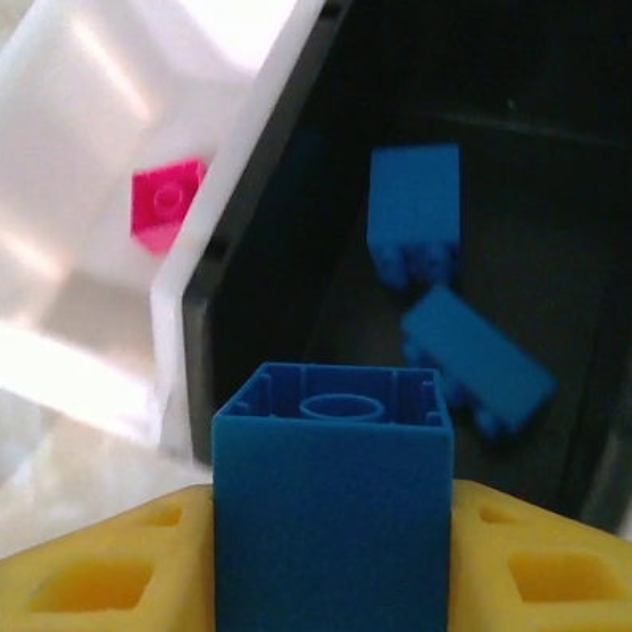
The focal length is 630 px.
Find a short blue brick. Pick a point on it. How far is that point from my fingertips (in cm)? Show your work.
Where the fingertips would meet: pixel (323, 518), depth ≈ 9.3 cm
Short blue brick: pixel (415, 234), depth ≈ 21.1 cm
Ahead = object depth - fingertip depth = 21.1 - 9.3 = 11.8 cm
Right of the fingertips ≈ 3.2 cm
Down from the fingertips ≈ -5.2 cm
Straight-line distance = √(ahead² + right² + down²) = √(11.8² + 3.2² + (-5.2)²) = 13.3 cm
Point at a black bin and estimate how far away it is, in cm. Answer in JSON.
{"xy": [526, 38], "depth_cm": 21.2}
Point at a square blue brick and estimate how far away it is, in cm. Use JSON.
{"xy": [332, 507], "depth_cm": 7.9}
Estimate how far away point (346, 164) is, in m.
0.227
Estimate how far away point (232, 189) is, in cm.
18.3
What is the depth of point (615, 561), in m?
0.067
